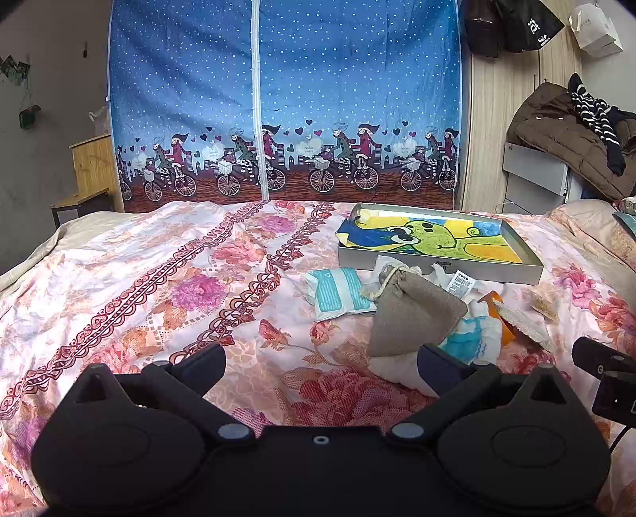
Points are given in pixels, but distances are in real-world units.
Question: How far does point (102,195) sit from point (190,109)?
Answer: It comes to 29.7 inches.

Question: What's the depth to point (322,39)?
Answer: 38.2 inches, roughly.

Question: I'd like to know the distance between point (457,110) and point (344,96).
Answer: About 20.3 inches, straight-line.

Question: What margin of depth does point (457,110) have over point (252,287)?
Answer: Depth difference is 28.3 inches.

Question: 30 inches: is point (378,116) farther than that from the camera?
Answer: yes

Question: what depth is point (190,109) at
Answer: Estimated at 43.7 inches.

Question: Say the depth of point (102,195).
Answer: It's about 52.2 inches away.

